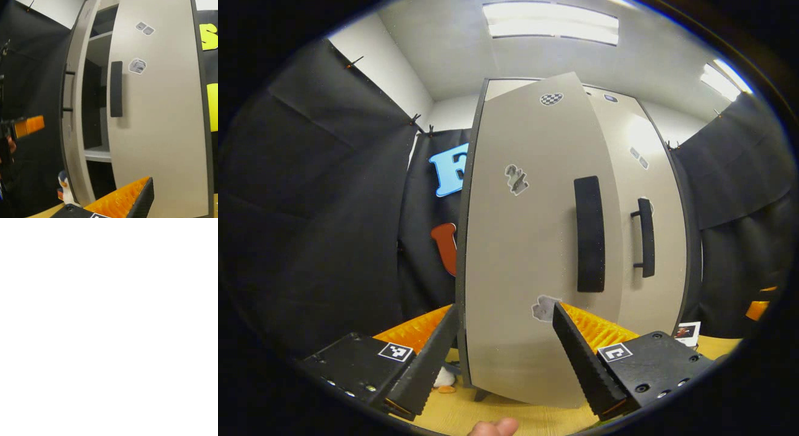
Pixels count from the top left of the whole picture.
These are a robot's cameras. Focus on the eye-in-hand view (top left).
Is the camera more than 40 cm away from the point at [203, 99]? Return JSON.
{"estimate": false}
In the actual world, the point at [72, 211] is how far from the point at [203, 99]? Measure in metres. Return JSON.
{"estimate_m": 0.348}
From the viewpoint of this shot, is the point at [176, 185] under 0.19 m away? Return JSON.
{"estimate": false}
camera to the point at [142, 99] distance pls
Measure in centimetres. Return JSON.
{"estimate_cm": 36.2}
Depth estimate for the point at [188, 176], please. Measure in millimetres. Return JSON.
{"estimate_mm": 307}
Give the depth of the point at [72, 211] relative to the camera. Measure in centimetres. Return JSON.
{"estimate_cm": 8.4}
